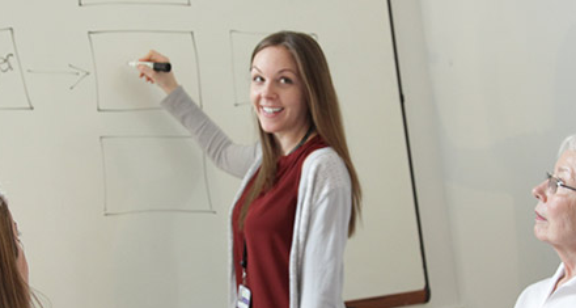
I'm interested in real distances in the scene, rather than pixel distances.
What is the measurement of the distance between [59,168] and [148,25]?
53 centimetres

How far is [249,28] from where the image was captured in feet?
7.06

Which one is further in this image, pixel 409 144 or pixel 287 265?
pixel 409 144

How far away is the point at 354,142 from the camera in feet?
7.57

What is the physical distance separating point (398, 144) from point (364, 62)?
34cm

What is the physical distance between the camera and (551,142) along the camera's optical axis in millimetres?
2020

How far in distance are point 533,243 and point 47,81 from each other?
165 cm

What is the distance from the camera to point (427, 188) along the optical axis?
2445 millimetres

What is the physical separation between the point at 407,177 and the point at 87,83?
1.21 metres

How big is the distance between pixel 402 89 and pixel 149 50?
100 centimetres

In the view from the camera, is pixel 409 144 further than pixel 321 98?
Yes

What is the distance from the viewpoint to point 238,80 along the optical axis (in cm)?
211

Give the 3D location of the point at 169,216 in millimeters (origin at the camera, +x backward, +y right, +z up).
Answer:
(-1951, -373, -198)

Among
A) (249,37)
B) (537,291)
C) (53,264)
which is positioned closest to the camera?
(537,291)

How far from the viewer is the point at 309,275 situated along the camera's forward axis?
4.63 ft

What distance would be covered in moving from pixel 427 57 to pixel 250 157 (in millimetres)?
1020

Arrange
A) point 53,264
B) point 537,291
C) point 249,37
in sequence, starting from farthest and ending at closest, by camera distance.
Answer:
1. point 249,37
2. point 53,264
3. point 537,291

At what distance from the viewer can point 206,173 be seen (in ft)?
6.63

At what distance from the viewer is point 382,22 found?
2423mm

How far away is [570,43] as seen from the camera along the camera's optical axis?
192 centimetres

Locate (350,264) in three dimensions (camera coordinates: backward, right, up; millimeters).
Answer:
(-2217, 223, -395)

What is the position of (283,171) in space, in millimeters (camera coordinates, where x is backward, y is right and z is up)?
(-1596, -12, -44)

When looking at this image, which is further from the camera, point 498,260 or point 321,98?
point 498,260
